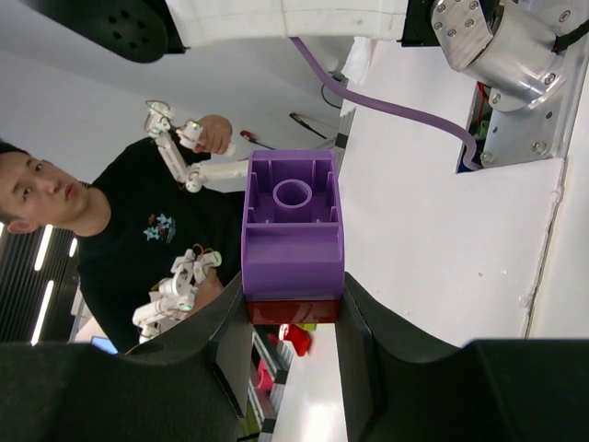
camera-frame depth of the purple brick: 11.3 centimetres
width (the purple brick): 3.1 centimetres
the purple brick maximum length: 5.5 centimetres
